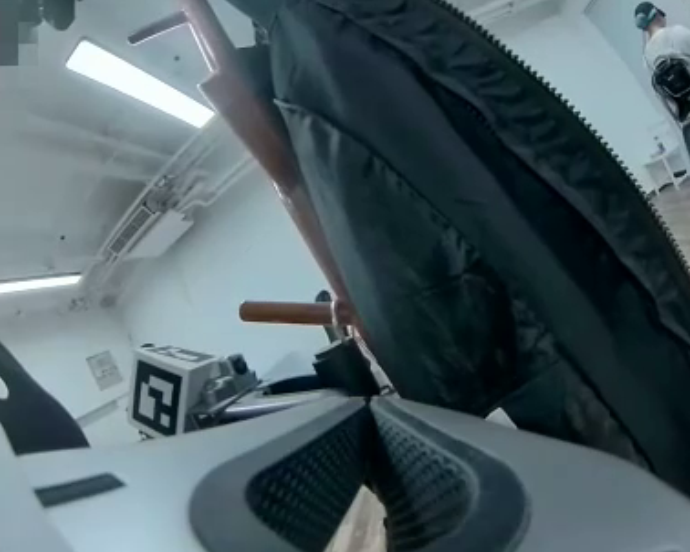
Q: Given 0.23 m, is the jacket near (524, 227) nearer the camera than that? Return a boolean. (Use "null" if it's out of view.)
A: True
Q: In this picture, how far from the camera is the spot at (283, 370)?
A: 3.23 m.
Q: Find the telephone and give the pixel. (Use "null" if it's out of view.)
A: null
